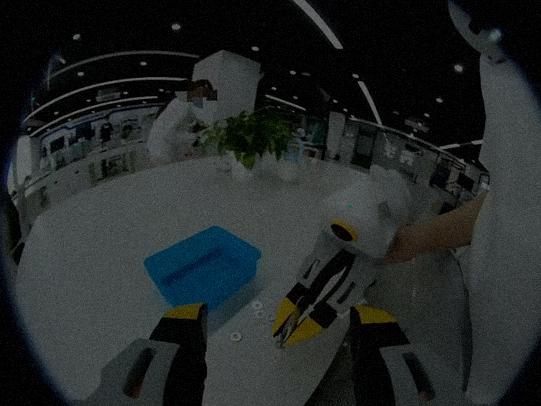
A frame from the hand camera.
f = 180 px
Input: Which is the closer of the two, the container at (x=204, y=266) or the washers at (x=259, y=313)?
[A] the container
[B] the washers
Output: [B]
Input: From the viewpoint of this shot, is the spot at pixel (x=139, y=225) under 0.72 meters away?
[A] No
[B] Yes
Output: [B]
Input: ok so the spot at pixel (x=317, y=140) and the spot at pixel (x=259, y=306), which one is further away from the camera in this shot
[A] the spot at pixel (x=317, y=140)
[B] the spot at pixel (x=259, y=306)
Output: [A]
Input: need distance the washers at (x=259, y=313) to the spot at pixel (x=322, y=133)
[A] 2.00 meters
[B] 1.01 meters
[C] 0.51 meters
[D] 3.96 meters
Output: [A]
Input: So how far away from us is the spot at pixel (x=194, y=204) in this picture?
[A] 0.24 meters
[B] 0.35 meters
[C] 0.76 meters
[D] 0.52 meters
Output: [D]
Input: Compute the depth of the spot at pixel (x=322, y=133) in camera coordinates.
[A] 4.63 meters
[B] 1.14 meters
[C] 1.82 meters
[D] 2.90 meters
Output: [C]
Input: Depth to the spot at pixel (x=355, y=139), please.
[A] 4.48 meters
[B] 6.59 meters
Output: [A]
